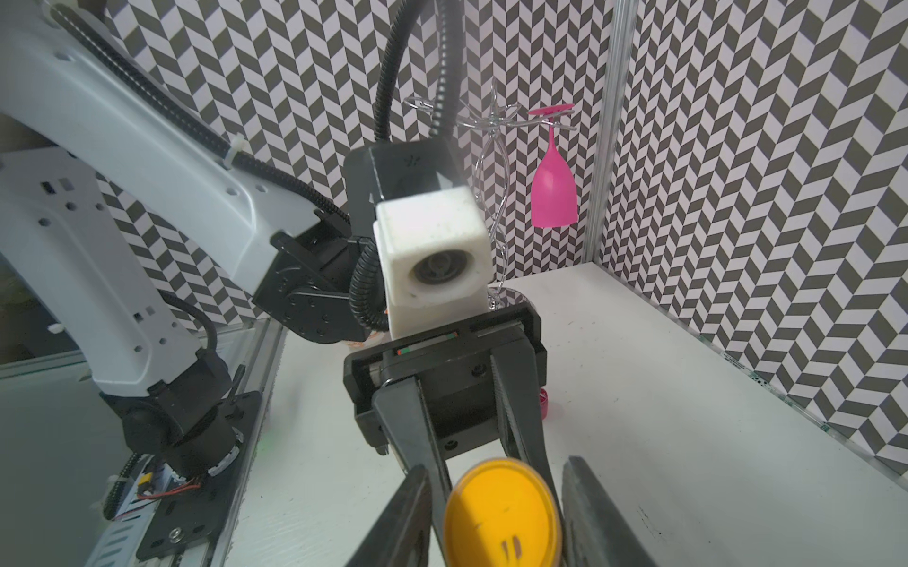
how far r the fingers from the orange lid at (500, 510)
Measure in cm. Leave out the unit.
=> 1.8
